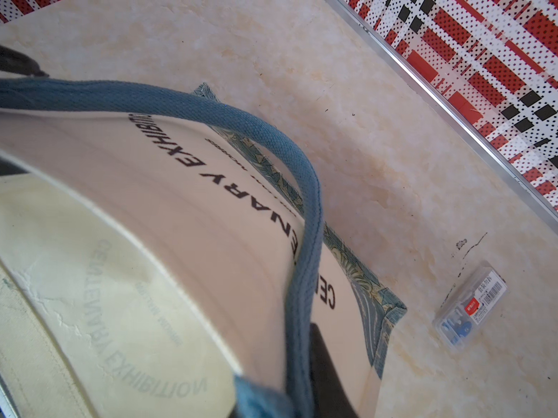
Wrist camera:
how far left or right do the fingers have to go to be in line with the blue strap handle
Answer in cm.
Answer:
0.5 cm left
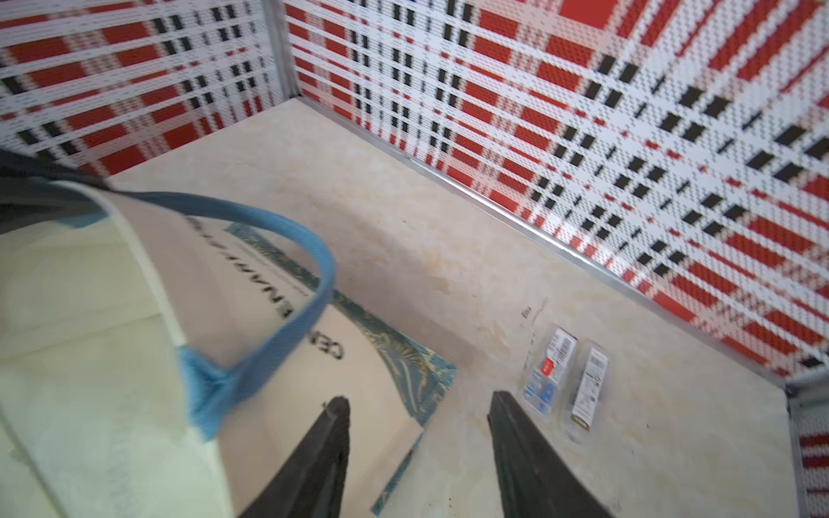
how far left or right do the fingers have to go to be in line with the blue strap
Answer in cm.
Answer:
8.7 cm left
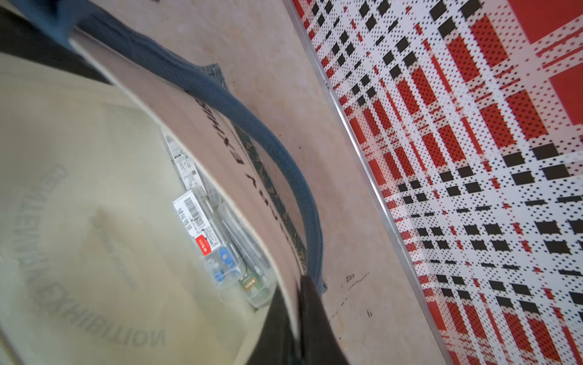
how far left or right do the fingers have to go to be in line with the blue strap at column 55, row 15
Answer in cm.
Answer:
8.6 cm left
